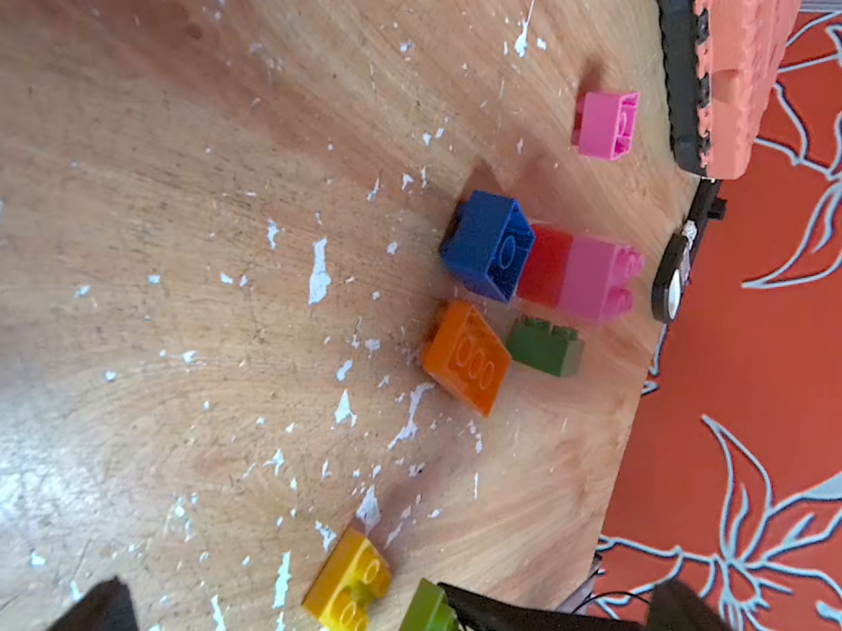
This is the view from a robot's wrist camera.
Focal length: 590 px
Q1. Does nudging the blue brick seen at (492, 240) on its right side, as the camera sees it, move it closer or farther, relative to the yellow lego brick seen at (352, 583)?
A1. Closer

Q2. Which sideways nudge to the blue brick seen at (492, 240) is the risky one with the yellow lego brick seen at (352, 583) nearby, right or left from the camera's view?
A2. Left

